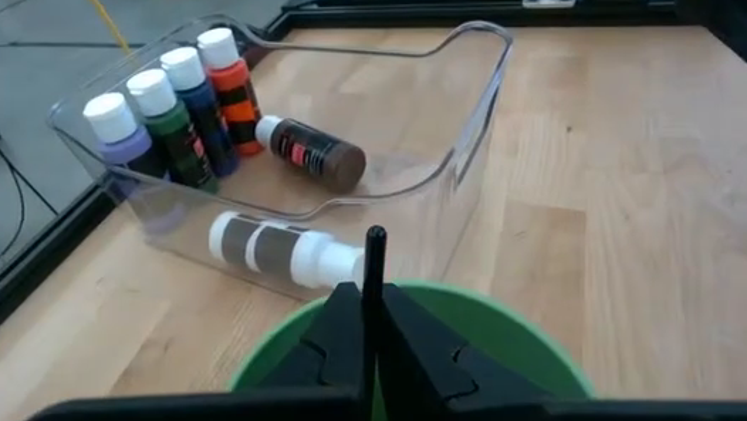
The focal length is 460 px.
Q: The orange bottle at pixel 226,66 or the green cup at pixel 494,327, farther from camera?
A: the orange bottle
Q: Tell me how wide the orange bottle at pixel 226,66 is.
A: 2.9 centimetres
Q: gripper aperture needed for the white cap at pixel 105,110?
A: 2.5 centimetres
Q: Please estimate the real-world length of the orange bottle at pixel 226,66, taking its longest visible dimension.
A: 10.1 centimetres
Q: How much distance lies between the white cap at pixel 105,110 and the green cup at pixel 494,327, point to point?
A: 26.2 centimetres
